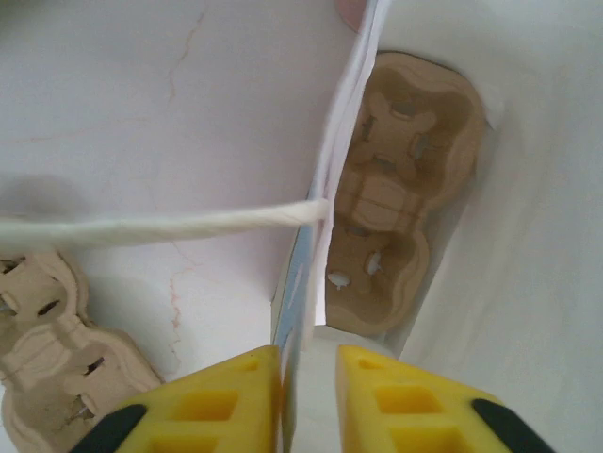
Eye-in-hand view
**Say whether the surface at 153,260 is located less than 0.7 m from the camera that shot this. Format: JSON**
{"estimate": true}

**How far is the brown moulded-pulp cup carrier located at 397,188 from where the picture was taken, in meters? Format: JSON**
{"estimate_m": 0.281}

**Could you tell me how far apart the surface at 505,26 and the surface at 346,226 really are, in meters? Format: JSON**
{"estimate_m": 0.183}

**Taking 0.7 m as the threshold, is the surface at 226,204 beyond it from the camera? Format: JSON**
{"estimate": false}

**What depth would a depth sensor at the camera report for the surface at 280,127, in meters? Format: JSON**
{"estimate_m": 0.342}

**Figure out whether the surface at 106,271 or the surface at 505,26 is nearer the camera. Format: JSON**
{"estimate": "surface at 505,26"}

**Range to the surface at 346,226, in meters? Format: JSON**
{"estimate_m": 0.328}

**What's the camera's distance to the surface at 58,425, in meters? Format: JSON**
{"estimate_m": 0.286}

